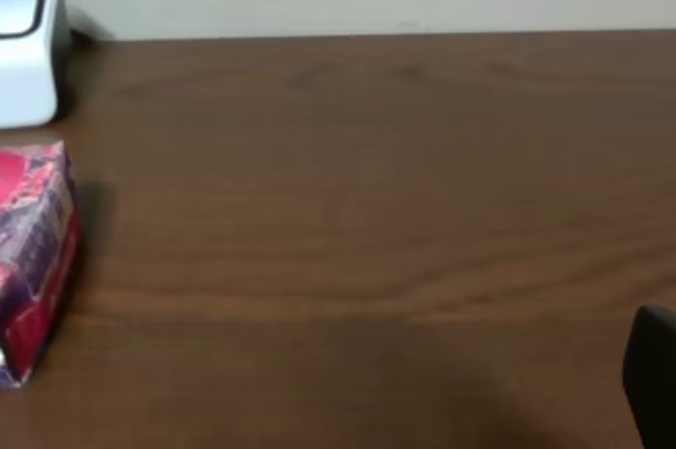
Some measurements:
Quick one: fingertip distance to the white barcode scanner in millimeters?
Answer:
430 mm
